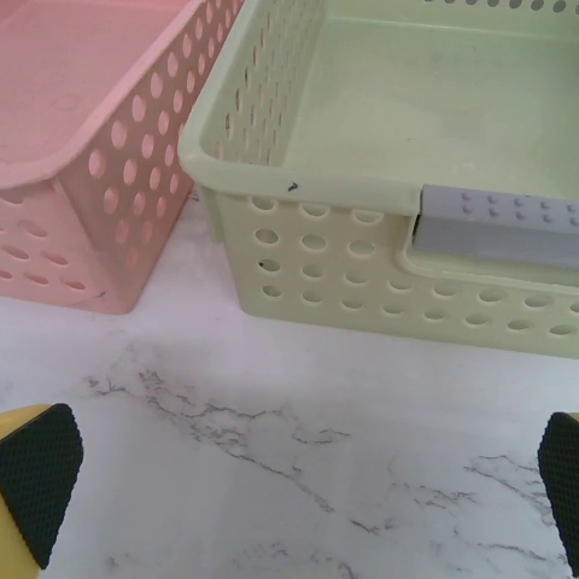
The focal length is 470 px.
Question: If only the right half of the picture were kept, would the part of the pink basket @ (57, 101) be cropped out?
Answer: Yes.

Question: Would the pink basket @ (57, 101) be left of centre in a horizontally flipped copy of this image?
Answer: No.

